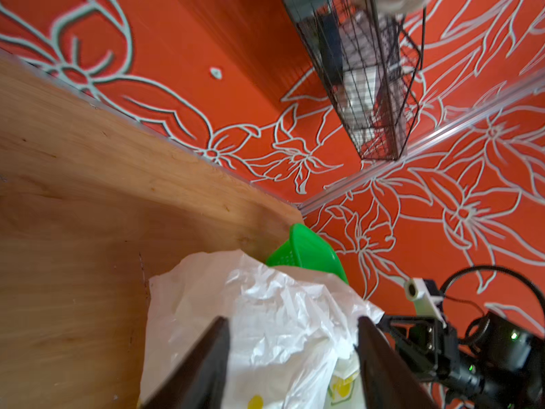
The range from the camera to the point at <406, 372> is 6 cm.
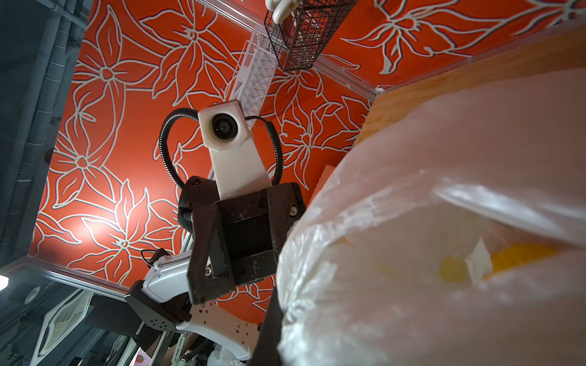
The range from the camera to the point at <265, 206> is 18 cm.
